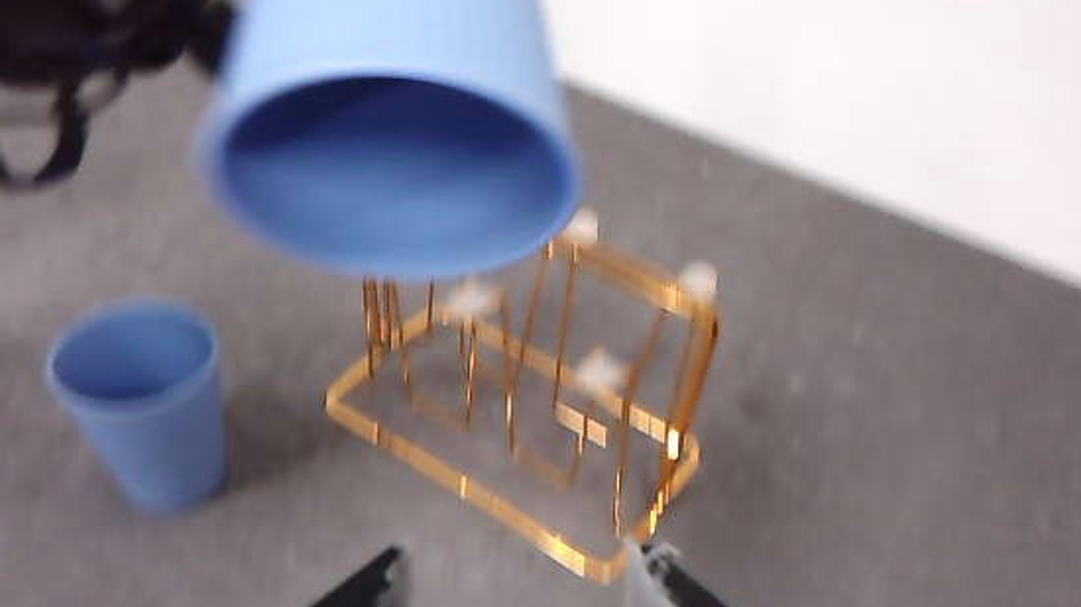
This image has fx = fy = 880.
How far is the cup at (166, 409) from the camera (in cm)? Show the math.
True size: about 12.0 cm
Edges: (98, 311), (220, 485)
Apparent size = sqrt((220 - 98)^2 + (485 - 311)^2) = 213 px
Depth = focal length * true size / apparent size = 880 * 12.0 / 213 = 49.6 cm
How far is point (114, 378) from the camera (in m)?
0.500
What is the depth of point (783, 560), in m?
0.537
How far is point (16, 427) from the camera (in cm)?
54.9
